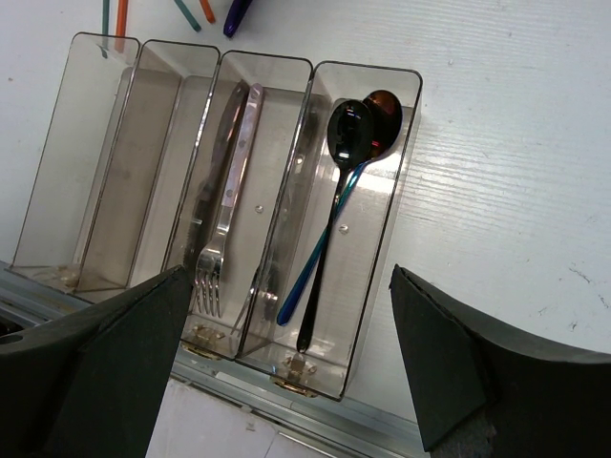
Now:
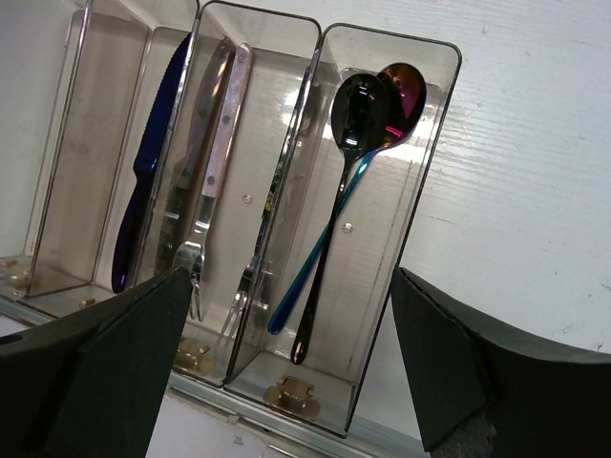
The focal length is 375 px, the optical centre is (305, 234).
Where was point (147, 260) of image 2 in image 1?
[174, 258]
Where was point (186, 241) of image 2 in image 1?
[207, 247]
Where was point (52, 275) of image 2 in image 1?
[95, 279]
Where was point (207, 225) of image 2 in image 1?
[226, 229]
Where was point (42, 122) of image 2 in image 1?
[94, 155]
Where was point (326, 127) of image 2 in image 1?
[324, 146]
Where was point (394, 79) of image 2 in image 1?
[375, 102]
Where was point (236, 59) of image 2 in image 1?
[249, 96]
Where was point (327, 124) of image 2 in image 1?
[324, 144]
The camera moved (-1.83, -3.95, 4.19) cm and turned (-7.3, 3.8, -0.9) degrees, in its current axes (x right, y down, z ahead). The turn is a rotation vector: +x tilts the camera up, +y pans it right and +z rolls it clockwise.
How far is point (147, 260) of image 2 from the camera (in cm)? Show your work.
Same point in image 1: (174, 258)
Lens distortion: small
With the camera's turn undone = (174, 258) rotated by (7.3, -3.8, 0.9) degrees = (145, 208)
Shift in y = 208 - 260 = -52 px
Pixels from centre = 208 - 234 = -26 px
Depth = (focal length * move down - pixels from centre * move ahead) / shift = (375 * (-3.95) - (-26) * 4.19) / (-52) = (-1481.25 - (-108.94)) / (-52) = -1372.31 / (-52) = 26.4 cm
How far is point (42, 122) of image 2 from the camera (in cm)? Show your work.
Same point in image 1: (94, 155)
Lens distortion: small
With the camera's turn undone = (94, 155) rotated by (7.3, -3.8, 0.9) degrees = (53, 95)
Shift in y = 95 - 122 = -27 px
Pixels from centre = 95 - 234 = -139 px
Depth = (focal length * move down - pixels from centre * move ahead) / shift = (375 * (-3.95) - (-139) * 4.19) / (-27) = (-1481.25 - (-582.41)) / (-27) = -898.84 / (-27) = 33.3 cm
